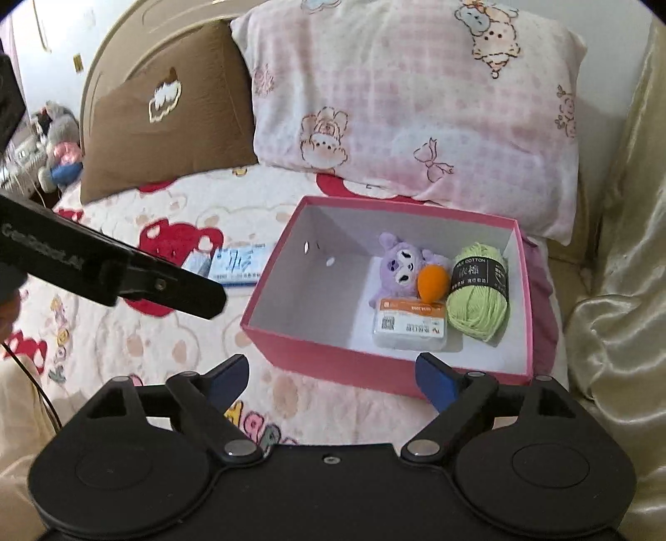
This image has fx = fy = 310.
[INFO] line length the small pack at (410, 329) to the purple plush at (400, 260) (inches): 3.8
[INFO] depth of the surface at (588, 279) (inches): 24.1
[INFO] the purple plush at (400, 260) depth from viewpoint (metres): 0.396
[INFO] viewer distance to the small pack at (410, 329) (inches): 13.8
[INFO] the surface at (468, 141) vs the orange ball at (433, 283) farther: surface at (468, 141)
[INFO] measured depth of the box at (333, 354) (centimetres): 28.4
